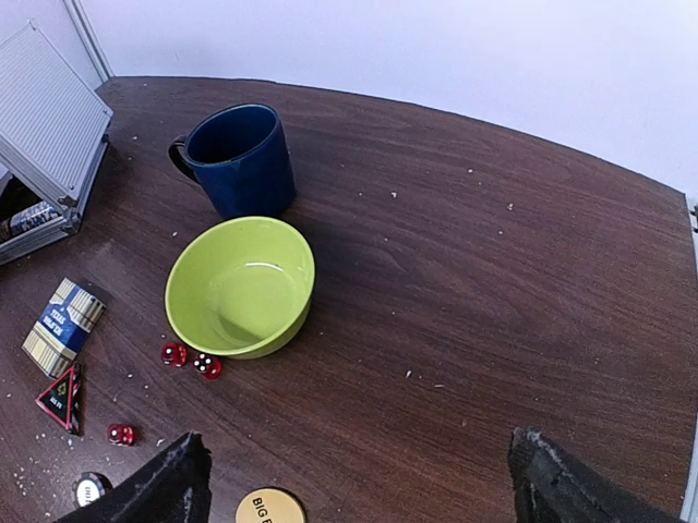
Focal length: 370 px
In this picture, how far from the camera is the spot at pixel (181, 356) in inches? 10.5 inches or so.
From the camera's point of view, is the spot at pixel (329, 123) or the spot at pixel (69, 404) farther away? The spot at pixel (329, 123) sits farther back.
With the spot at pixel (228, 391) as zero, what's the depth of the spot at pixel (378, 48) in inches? Something like 5.8 inches.
